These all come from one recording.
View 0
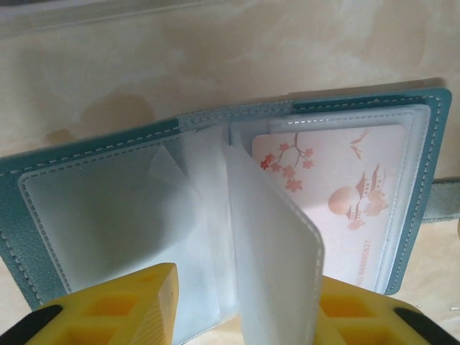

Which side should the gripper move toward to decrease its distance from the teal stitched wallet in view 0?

left

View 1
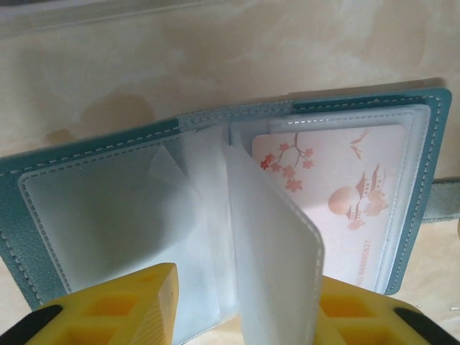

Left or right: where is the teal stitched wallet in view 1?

left

